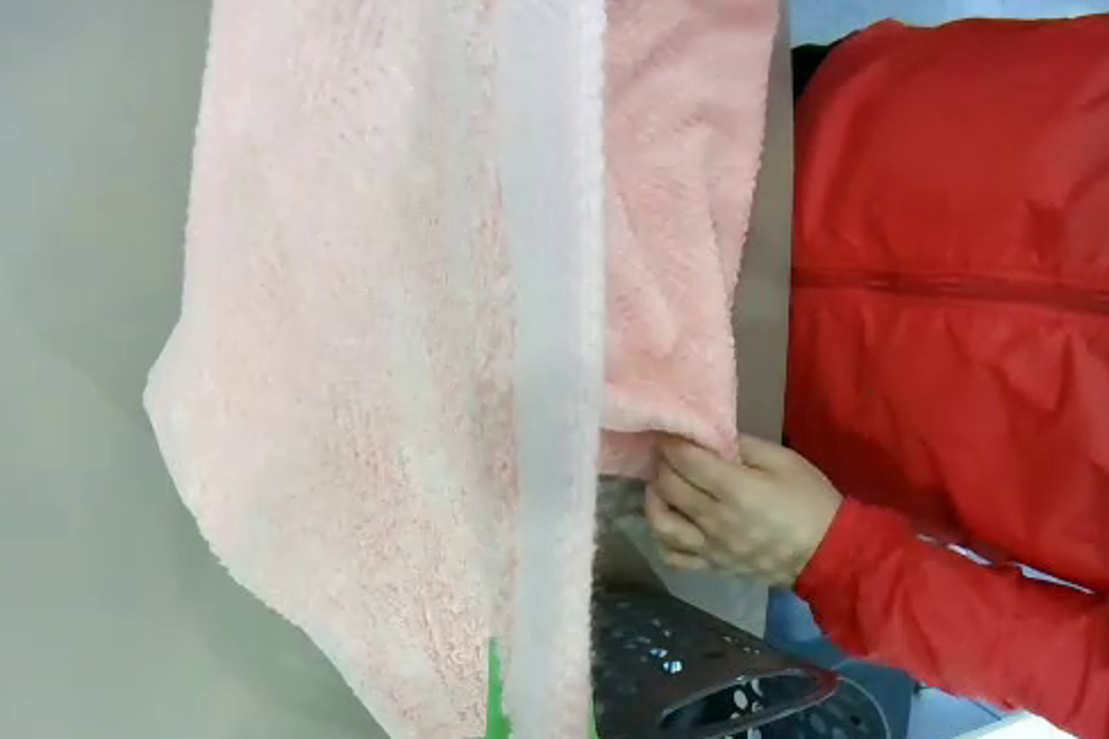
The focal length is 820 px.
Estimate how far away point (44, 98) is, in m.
0.396
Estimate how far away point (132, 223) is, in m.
0.431
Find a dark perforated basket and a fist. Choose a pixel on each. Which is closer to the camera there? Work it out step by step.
Dark perforated basket: pixel (739, 712), depth ≈ 39.2 cm
Fist: pixel (755, 519), depth ≈ 46.4 cm
Depths: 39.2 < 46.4
Closer to the camera: dark perforated basket
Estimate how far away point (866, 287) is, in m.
0.488
